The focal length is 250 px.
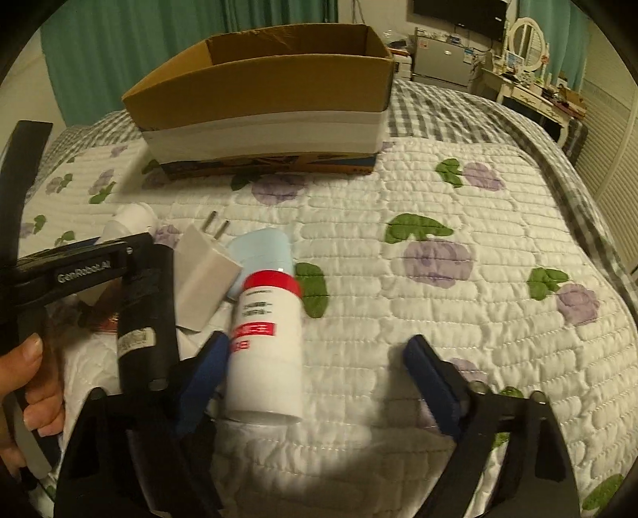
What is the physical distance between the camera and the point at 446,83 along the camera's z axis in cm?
112.6

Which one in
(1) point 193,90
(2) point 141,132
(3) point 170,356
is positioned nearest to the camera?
(3) point 170,356

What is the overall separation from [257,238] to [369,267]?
0.078 m

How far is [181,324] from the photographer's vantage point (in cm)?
11.9

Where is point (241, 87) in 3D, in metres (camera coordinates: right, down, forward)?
(-0.052, -0.120, 0.125)

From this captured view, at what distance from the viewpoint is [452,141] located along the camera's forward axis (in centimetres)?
22.4

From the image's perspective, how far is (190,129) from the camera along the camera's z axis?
0.151 meters

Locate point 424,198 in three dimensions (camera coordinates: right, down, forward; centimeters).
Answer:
(8.6, -5.6, 18.3)

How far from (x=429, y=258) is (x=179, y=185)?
23.4 centimetres

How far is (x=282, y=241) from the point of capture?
6.35 inches

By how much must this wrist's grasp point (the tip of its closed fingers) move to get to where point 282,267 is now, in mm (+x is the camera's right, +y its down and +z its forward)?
(-23, -36, 15)

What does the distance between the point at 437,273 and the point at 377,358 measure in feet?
0.218

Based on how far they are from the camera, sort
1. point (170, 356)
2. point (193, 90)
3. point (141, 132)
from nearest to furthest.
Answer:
point (170, 356)
point (193, 90)
point (141, 132)

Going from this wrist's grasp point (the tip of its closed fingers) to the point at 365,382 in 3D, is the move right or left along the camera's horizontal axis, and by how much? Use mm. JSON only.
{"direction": "right", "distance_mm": 22}

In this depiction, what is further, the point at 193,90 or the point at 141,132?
the point at 141,132

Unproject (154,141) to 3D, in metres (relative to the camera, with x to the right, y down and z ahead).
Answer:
(-0.143, -0.110, 0.158)

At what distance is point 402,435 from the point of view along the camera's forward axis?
9.0 centimetres

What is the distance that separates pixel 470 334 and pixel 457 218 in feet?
0.309

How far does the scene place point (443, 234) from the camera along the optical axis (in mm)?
159

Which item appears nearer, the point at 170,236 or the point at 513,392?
the point at 513,392

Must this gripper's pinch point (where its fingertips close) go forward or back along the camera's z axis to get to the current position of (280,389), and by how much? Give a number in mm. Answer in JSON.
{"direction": "back", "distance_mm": 38}

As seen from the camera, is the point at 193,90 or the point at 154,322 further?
the point at 193,90

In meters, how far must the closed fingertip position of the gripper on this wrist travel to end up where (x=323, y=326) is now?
0.006

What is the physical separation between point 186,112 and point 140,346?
0.527 ft

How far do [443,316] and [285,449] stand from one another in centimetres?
10.9

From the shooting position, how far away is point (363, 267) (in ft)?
0.500

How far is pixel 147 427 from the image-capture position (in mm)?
46
